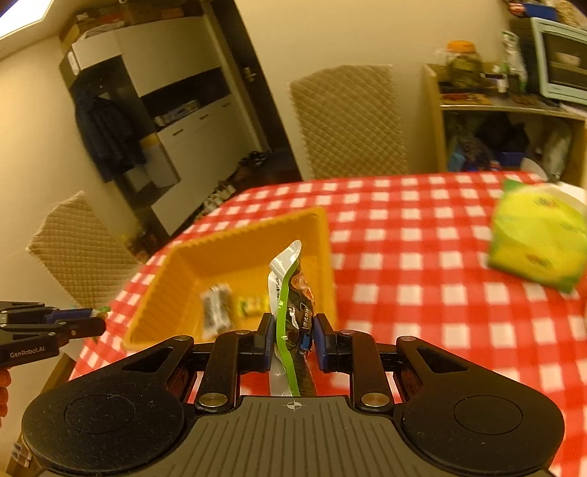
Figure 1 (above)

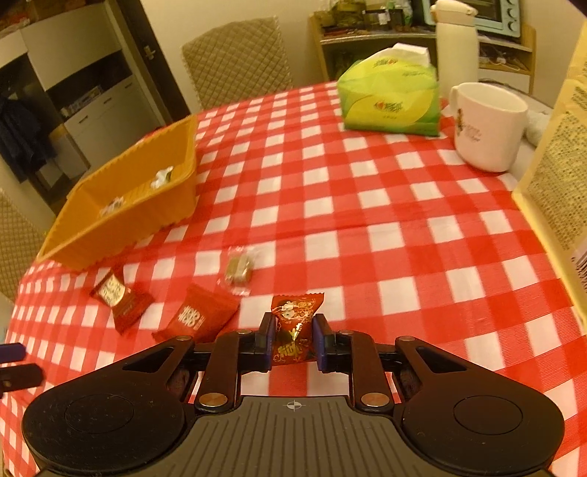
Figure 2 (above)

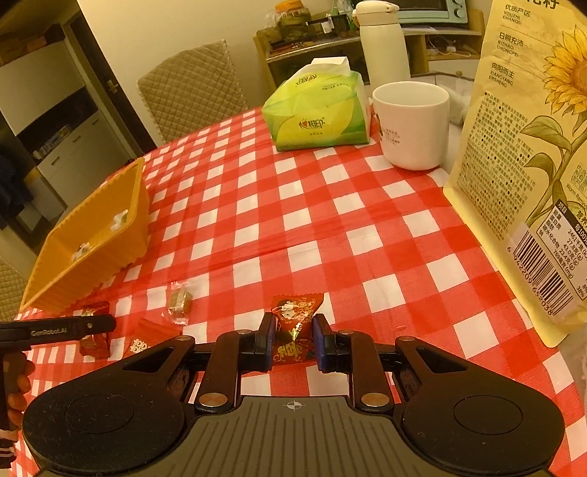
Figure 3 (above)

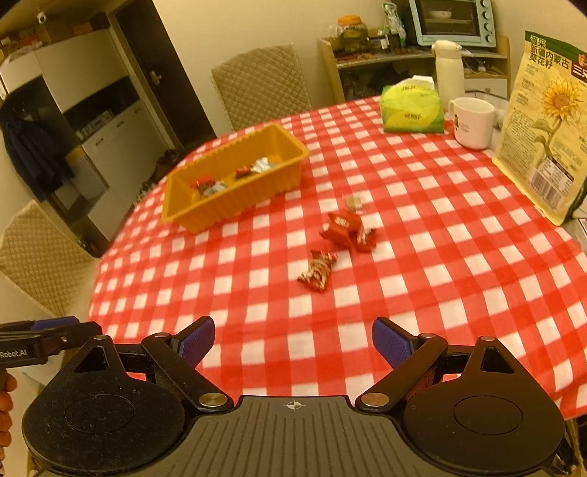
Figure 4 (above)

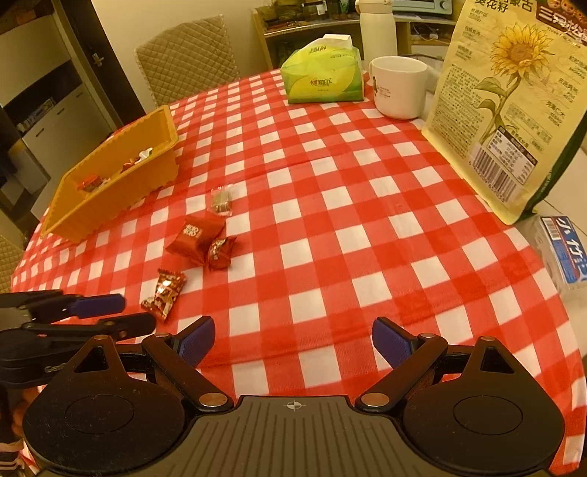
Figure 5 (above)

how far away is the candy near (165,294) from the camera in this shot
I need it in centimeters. 24.6
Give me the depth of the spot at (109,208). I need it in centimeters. 34.9
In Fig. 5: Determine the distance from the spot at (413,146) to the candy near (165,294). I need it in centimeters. 33.6
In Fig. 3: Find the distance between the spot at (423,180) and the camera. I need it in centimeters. 26.4
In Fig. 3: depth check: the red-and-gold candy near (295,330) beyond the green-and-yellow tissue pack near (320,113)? nope
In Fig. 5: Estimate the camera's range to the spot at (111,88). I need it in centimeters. 233.5
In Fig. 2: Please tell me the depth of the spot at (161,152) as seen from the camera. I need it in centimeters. 40.7
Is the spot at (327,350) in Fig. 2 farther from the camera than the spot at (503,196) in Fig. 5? nope
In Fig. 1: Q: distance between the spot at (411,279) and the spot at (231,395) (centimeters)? 30.7
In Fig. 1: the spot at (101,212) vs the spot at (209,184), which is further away spot at (209,184)
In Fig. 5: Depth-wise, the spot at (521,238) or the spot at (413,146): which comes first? spot at (521,238)
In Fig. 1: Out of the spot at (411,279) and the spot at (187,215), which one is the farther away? spot at (187,215)
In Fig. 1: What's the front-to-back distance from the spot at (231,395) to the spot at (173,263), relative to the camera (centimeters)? 36.6
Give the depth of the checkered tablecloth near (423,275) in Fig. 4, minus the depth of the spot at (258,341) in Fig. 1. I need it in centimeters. 19.6
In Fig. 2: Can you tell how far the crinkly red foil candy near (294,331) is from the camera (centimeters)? 12.8
